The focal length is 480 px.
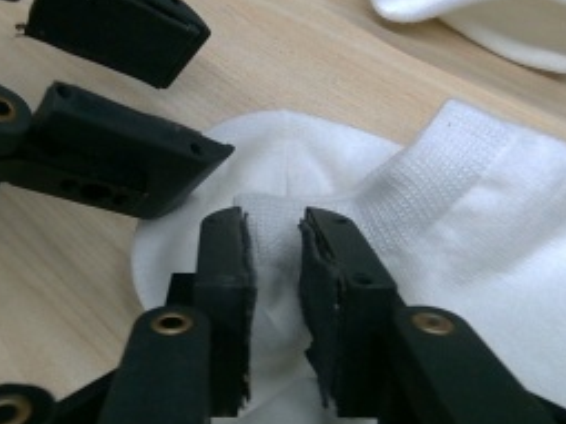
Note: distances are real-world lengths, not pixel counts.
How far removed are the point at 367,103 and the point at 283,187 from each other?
52mm

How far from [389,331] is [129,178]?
5.6 centimetres

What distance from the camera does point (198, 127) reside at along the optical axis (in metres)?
0.14

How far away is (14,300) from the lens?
0.366ft

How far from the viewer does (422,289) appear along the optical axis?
9.2 cm

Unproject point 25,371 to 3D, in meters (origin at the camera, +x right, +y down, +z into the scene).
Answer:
(-0.058, 0.036, 0.103)

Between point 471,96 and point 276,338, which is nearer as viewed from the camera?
point 276,338

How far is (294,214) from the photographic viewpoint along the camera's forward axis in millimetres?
98

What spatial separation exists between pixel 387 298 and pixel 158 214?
49 mm

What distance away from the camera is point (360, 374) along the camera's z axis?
69 millimetres

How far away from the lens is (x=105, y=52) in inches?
4.73

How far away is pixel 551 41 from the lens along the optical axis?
14.4 cm

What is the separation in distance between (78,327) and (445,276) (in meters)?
0.08

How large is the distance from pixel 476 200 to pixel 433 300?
2.2 centimetres

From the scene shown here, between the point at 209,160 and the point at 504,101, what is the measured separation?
101 millimetres

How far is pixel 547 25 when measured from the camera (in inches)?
5.56

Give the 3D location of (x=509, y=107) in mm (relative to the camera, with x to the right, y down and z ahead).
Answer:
(64, -30, 146)

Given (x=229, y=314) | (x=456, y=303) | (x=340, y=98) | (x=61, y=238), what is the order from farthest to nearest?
(x=340, y=98) > (x=61, y=238) > (x=456, y=303) > (x=229, y=314)

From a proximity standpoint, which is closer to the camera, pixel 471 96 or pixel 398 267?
pixel 398 267

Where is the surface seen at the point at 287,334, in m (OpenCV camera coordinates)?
(0.001, 0.022, 0.085)

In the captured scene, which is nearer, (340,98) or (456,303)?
(456,303)

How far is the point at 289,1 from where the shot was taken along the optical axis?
6.66 inches

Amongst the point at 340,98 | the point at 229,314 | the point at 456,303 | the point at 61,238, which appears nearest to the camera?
the point at 229,314
